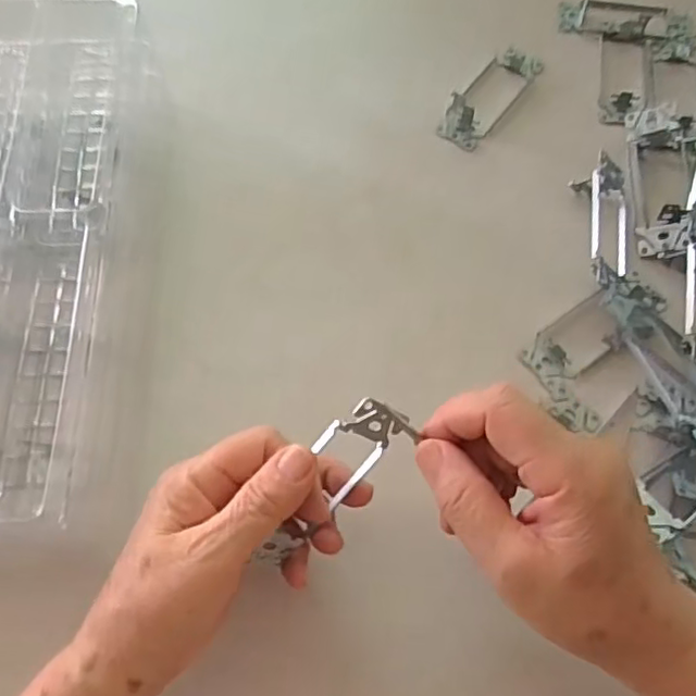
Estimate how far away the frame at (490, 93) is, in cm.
51.4
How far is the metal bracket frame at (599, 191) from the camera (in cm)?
45.8
